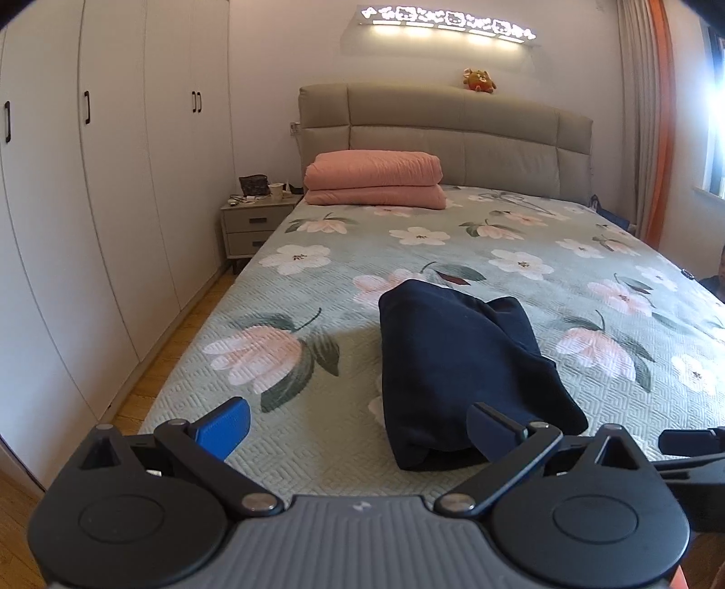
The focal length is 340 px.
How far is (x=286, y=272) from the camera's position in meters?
0.783

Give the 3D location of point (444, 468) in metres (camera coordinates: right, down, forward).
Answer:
(0.090, 0.156, 0.330)

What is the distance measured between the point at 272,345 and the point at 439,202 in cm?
108.2

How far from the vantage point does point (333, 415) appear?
40.2 centimetres

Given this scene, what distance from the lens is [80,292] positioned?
826 millimetres

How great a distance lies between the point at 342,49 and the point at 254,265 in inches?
66.92

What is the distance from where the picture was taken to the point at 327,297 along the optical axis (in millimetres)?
670

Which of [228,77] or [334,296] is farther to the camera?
[228,77]

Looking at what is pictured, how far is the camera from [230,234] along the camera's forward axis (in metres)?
1.858

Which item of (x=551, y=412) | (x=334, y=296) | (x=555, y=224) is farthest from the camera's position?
(x=555, y=224)

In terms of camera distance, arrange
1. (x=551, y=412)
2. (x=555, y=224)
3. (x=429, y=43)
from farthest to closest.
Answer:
1. (x=429, y=43)
2. (x=555, y=224)
3. (x=551, y=412)

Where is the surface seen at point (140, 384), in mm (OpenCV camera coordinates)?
(-888, 256, 1151)

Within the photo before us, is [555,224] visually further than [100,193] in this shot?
Yes

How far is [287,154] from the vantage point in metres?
1.951

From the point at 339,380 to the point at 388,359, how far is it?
88 mm

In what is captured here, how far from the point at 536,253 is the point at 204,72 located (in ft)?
6.166

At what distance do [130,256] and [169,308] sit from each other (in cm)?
36.4

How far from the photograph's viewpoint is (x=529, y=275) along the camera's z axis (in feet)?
2.586

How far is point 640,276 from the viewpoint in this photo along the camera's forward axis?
845 mm

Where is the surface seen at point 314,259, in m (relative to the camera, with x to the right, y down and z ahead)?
(-0.115, -0.157, 0.849)

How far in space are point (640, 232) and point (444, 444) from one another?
2372mm

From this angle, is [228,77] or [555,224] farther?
[228,77]

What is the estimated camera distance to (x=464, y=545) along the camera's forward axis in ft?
0.157
